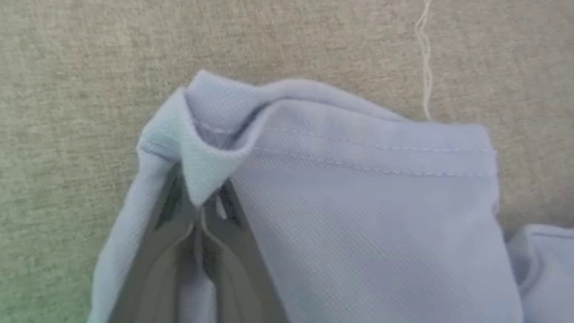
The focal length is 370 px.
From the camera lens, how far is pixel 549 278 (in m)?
0.154

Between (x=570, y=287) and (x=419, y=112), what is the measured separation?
8.4cm

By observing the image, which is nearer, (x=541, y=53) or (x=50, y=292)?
(x=50, y=292)

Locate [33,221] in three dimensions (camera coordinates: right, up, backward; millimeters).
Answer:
(-68, -17, -90)

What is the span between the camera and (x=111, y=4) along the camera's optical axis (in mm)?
101

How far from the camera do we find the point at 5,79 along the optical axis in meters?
0.087

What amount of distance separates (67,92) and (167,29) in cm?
3.6

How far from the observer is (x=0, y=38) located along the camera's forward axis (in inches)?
3.43

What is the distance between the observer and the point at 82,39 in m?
0.097

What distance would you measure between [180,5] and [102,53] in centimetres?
3.0

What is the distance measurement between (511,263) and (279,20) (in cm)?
12.3

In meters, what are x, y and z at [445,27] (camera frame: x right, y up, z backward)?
(0.063, 0.054, -0.156)

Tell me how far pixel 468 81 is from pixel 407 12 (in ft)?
0.120

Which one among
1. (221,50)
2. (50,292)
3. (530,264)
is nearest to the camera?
(50,292)

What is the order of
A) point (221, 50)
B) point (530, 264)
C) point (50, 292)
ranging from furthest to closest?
point (530, 264) → point (221, 50) → point (50, 292)

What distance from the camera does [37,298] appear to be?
90mm

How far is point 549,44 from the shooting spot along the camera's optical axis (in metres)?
0.179

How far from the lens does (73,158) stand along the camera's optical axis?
94 millimetres

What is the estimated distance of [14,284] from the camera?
87mm

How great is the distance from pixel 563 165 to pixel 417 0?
0.093 metres

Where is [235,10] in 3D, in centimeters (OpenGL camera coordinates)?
(-1.7, 5.1, -11.9)

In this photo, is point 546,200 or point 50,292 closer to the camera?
point 50,292

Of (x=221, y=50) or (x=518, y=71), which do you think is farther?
(x=518, y=71)
